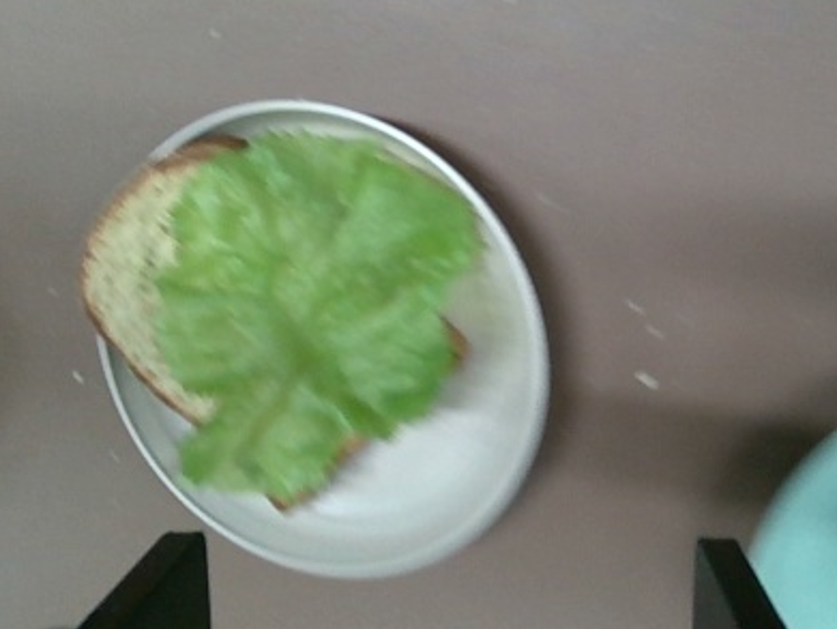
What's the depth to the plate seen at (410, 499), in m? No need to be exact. The depth is 0.36 meters.
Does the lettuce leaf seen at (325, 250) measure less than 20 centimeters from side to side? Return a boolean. True
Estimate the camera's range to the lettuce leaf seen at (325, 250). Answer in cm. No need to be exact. 31 centimeters, roughly.
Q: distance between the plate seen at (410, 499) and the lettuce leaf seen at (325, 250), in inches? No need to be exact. The distance is about 5 inches.
